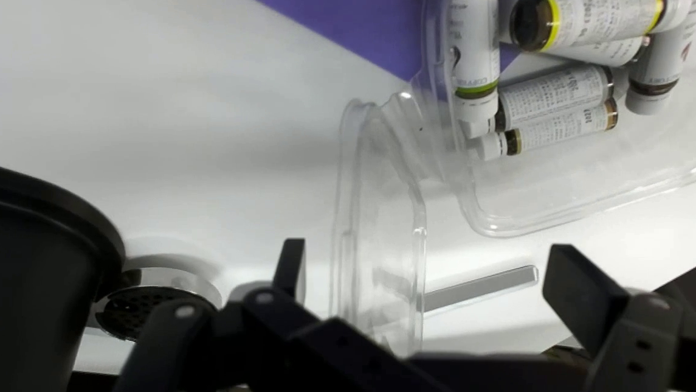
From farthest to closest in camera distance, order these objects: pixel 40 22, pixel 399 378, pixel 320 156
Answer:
1. pixel 320 156
2. pixel 40 22
3. pixel 399 378

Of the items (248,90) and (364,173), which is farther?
(364,173)

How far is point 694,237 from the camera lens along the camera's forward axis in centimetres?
41.7

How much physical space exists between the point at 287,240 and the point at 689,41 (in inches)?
8.86

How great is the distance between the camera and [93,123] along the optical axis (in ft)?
0.814

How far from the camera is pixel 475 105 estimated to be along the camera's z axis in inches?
9.11

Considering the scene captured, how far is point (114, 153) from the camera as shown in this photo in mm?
265

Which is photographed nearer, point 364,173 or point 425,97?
point 425,97

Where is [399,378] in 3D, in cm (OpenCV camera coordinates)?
(0.9, 3.3, 7.9)

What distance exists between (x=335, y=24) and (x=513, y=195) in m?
0.195

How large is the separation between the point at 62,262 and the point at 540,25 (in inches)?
11.85

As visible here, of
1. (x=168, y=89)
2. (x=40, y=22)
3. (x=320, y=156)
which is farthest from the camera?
(x=320, y=156)

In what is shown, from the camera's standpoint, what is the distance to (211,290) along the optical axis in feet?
1.106

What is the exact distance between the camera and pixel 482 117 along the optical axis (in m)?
0.238

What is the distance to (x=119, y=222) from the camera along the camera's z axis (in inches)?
12.16

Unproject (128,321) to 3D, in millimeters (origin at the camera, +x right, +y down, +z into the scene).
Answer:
(-167, 95, 336)

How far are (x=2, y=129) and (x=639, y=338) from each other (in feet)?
0.984

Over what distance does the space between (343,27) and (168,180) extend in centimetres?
14.8

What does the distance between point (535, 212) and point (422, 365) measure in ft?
0.972

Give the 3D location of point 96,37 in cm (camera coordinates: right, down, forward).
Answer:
(-11.9, -7.5, 21.3)

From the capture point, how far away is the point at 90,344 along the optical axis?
0.420 metres

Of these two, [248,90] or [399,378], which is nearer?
[399,378]

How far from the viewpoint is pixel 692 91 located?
0.937 feet
